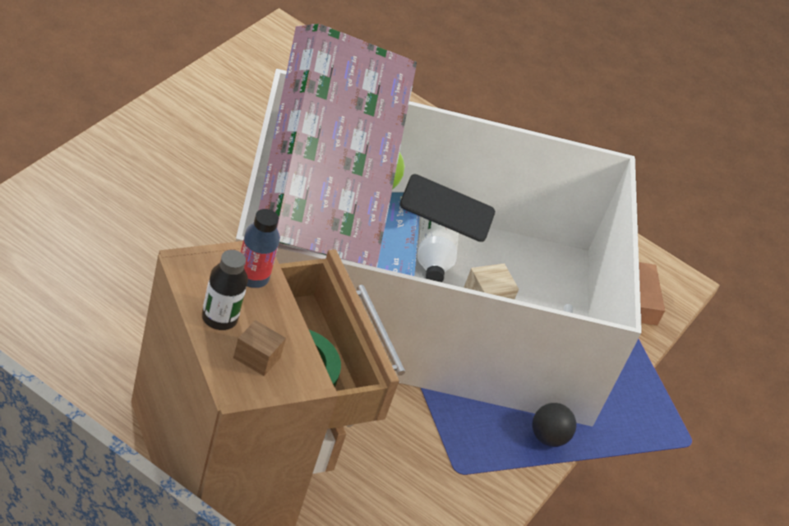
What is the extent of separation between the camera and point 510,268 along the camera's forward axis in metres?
2.61

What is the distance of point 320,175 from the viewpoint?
2.20 m

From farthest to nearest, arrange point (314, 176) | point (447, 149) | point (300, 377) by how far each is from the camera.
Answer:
point (447, 149)
point (314, 176)
point (300, 377)

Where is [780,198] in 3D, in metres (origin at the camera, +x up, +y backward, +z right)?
(0.166, -3.993, 0.991)

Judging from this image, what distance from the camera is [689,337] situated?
354.9 centimetres

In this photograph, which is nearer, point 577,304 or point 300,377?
point 300,377

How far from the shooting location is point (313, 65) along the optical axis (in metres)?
2.19

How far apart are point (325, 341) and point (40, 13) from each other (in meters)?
2.03

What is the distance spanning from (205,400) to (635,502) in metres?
1.49

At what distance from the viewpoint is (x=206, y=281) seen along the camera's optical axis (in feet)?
6.59

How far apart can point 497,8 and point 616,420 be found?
2.10 m

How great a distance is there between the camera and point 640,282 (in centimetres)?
260.6

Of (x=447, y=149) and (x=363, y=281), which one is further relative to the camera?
(x=447, y=149)

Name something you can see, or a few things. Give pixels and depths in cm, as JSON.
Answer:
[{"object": "phone", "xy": [447, 208], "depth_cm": 242.2}, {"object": "ball", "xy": [554, 424], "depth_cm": 231.0}]

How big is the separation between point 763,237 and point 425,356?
1779mm

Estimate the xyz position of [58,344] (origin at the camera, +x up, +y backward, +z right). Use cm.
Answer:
(-12.0, -227.2, -49.1)

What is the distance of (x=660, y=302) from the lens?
258.1 centimetres

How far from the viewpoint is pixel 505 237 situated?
8.717 ft
